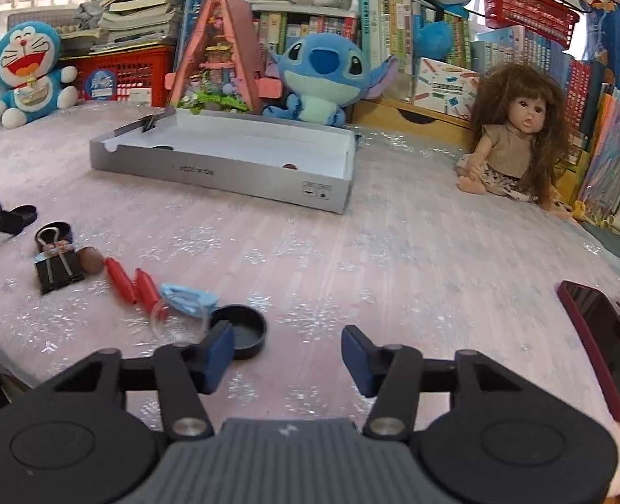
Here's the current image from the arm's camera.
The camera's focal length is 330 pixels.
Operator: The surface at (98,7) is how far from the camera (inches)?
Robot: That's 21.9 in.
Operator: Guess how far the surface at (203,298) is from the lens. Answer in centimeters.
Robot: That's 18.7 cm.
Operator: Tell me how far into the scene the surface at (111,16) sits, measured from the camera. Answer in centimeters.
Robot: Roughly 50.6 cm.
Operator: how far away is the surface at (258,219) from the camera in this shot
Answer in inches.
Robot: The camera is 11.6 in from the surface at (258,219).
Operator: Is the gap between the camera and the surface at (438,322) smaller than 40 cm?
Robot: yes
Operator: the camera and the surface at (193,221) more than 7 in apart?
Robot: yes
